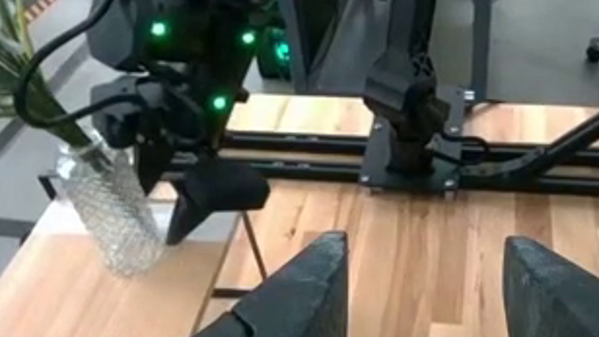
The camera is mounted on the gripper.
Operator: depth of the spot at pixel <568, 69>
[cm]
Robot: approx. 231.0 cm
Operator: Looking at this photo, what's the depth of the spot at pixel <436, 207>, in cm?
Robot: approx. 78.2 cm
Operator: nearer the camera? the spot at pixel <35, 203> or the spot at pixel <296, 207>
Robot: the spot at pixel <296, 207>
